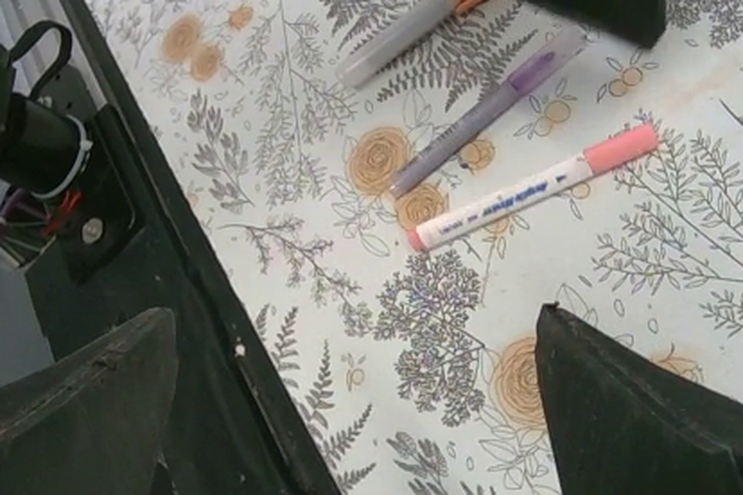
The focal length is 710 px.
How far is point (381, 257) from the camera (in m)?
0.365
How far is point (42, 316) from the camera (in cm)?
50.0
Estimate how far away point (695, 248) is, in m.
0.287
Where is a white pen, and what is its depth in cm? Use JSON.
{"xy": [627, 146], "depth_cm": 30.4}
